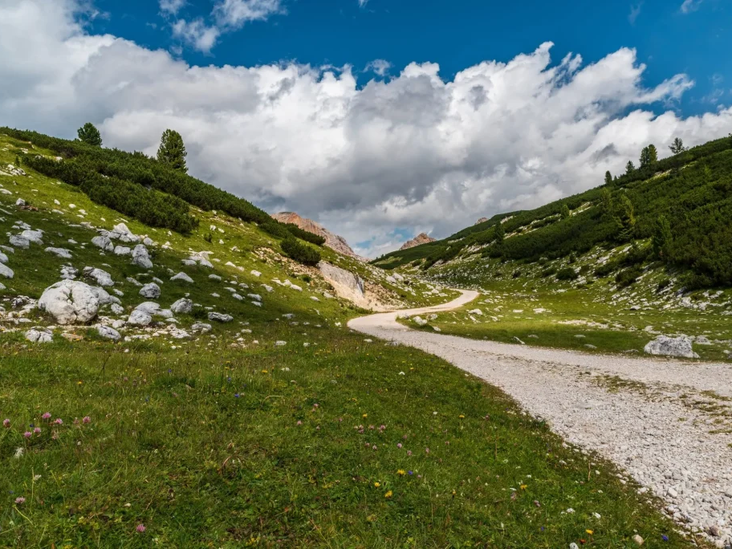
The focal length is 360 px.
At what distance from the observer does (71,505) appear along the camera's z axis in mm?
4957

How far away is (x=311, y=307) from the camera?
34.2m

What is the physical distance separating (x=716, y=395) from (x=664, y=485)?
9745 mm

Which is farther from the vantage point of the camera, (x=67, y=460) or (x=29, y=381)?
(x=29, y=381)

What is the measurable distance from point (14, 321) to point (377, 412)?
14.7 meters

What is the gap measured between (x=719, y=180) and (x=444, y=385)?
86257 mm

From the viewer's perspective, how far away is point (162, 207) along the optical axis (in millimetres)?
39552

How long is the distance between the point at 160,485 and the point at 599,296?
6016cm

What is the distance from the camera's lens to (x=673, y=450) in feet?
33.7

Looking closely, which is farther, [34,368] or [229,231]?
[229,231]

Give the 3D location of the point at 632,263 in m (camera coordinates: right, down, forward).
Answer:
(45.18, -1.79, 59.46)

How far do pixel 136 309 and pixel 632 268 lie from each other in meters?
66.5

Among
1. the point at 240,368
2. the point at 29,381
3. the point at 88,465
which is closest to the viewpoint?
the point at 88,465

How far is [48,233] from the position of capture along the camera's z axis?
25.2 m

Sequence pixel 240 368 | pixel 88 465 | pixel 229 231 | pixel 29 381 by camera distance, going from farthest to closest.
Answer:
pixel 229 231
pixel 240 368
pixel 29 381
pixel 88 465

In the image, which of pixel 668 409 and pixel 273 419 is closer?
pixel 273 419

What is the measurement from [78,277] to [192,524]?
2098 centimetres

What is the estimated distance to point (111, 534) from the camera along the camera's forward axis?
4736mm

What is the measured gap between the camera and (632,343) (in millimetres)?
26108

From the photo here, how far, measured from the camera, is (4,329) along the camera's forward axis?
13.0m

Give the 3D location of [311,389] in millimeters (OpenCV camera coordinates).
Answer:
(-1639, 3465, 10793)

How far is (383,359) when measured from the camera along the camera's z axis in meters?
16.1

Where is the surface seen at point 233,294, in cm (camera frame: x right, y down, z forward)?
(-999, 157, 2745)
